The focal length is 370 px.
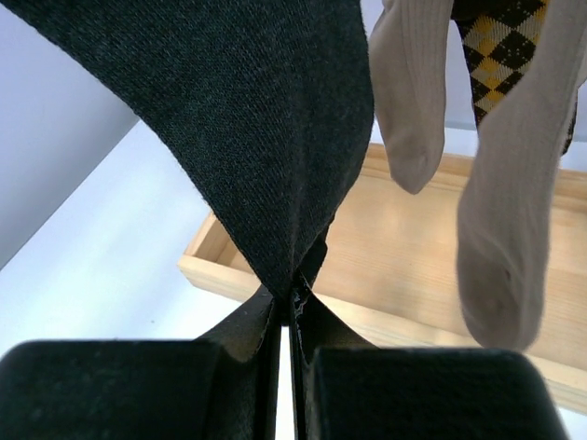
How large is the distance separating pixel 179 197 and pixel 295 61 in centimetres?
48.3

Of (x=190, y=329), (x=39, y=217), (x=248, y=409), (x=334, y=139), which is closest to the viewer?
(x=248, y=409)

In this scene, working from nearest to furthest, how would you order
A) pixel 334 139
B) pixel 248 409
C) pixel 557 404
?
pixel 248 409 < pixel 334 139 < pixel 557 404

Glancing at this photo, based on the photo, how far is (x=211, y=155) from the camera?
0.084 meters

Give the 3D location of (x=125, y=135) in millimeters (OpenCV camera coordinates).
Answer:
(-341, -171, 739)

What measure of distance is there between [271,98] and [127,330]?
409 millimetres

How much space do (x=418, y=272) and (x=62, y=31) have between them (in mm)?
387

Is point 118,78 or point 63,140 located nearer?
point 118,78

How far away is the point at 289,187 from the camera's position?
0.310 feet

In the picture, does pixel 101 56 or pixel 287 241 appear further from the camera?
pixel 287 241

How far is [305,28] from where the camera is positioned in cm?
8.9

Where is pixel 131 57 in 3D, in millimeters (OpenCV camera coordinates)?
(-32, -32, 73)

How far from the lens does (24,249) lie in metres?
0.529

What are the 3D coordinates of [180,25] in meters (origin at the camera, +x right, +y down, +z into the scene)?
(-0.023, -0.040, 0.075)

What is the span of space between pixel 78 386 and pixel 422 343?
1.052 feet

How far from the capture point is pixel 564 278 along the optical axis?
1.203 ft

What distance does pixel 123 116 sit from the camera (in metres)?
0.740

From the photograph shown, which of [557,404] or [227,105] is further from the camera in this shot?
[557,404]

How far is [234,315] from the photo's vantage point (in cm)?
9.7

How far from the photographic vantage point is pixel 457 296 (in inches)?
14.70

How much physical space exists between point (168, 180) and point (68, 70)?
0.273 metres

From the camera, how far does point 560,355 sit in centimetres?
32.3

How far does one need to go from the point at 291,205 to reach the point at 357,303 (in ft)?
1.024
